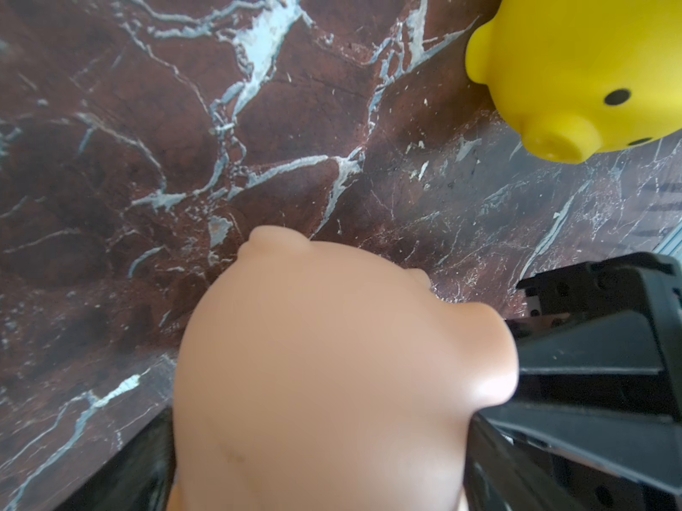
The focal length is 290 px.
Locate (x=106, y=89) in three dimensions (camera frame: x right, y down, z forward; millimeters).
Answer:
(-83, -55, 93)

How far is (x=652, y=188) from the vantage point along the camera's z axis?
1.285 feet

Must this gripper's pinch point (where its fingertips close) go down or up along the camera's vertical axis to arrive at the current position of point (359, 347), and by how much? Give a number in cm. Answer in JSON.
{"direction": "up", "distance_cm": 2.8}

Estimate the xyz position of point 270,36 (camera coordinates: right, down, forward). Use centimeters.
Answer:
(-3.0, -8.6, 11.7)

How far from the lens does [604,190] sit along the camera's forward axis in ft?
1.067

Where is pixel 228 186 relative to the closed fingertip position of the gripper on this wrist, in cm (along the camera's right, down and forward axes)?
(-4.2, -7.9, 2.9)

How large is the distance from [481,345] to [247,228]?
10.4 centimetres

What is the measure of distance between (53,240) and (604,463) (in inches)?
8.04

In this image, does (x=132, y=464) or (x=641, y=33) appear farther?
(x=641, y=33)

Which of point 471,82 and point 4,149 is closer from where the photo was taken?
point 4,149

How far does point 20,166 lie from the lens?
87 mm

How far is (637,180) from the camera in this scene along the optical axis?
362 millimetres

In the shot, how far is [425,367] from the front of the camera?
77 millimetres

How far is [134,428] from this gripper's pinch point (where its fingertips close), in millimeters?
104

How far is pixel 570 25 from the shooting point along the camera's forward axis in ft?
0.416

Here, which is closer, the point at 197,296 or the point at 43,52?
the point at 43,52

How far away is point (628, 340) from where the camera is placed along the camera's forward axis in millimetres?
112

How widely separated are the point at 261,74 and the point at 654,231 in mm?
571

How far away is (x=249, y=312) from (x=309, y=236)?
0.270ft

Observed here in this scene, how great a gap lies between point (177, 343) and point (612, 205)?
44.4cm

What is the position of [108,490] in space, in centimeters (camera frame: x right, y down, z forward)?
(-5.3, 5.0, 6.0)

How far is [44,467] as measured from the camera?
0.377ft

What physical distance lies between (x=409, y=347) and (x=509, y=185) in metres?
0.207

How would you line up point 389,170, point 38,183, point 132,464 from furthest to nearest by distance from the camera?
point 389,170, point 38,183, point 132,464

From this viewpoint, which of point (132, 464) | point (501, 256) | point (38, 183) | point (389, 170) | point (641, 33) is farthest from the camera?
point (501, 256)

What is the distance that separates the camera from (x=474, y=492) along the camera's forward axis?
87mm

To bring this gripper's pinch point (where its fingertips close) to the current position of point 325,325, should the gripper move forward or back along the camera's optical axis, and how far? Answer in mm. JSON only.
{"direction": "back", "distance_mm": 20}
